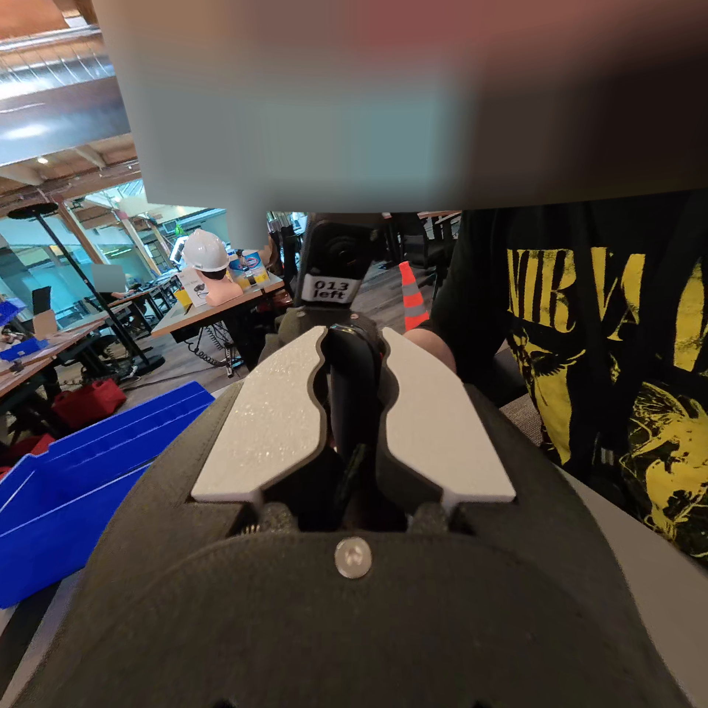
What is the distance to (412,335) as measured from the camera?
407 mm

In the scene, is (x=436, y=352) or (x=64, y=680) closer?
(x=64, y=680)

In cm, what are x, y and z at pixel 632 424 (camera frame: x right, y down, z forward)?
(21.5, 5.5, 22.9)

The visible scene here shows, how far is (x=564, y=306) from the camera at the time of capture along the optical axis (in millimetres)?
249

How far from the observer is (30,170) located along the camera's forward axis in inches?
192.63

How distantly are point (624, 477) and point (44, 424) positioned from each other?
3.73 metres

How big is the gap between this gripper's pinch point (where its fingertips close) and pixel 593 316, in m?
0.20

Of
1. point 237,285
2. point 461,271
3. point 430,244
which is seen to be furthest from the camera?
point 430,244

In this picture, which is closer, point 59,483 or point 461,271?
point 461,271

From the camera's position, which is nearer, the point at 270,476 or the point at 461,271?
the point at 270,476

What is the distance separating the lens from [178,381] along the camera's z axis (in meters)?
3.03

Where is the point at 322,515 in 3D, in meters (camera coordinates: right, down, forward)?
(-0.012, 0.060, 0.111)

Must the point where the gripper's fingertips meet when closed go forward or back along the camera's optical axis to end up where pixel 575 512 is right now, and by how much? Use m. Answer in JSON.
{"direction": "back", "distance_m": 0.084}

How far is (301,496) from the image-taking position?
7.1 cm

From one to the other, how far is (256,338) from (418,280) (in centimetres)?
179.4

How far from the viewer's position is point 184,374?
315.4cm

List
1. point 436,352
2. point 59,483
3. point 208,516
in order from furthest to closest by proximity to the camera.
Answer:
point 59,483 → point 436,352 → point 208,516

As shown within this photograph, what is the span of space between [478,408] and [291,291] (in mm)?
2219

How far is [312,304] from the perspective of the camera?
22.6 centimetres

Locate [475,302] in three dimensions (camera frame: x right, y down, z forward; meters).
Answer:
(0.146, -0.062, 0.357)

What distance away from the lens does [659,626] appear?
0.20 metres

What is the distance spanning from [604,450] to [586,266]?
16.2cm

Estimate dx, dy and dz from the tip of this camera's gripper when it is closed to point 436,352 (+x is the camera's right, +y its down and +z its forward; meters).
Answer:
(0.109, 0.008, 0.250)

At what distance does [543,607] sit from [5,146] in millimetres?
4930

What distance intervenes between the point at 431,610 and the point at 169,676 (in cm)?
3.5

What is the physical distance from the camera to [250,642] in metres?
0.04

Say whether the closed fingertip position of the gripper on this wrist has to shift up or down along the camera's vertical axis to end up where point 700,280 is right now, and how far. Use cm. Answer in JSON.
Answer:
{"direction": "up", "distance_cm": 3.0}
